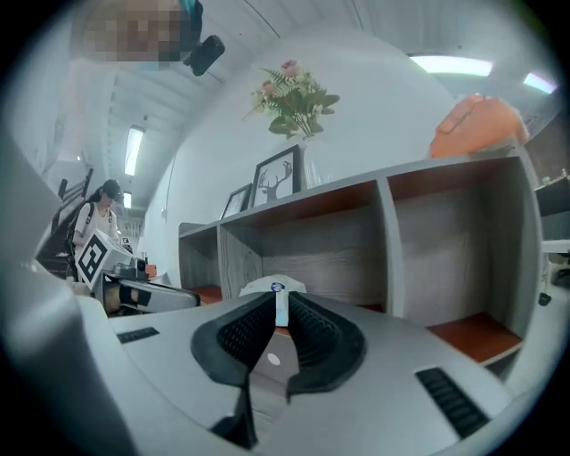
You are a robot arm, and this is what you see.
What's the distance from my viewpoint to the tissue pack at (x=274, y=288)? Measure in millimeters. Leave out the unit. 227
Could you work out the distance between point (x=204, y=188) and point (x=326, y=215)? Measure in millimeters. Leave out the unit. 652
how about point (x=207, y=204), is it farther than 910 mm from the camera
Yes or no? No.
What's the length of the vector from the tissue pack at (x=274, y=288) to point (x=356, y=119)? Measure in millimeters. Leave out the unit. 432
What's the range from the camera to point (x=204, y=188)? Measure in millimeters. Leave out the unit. 640
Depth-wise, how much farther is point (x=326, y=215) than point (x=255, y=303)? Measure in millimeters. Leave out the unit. 209
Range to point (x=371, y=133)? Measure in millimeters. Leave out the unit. 246
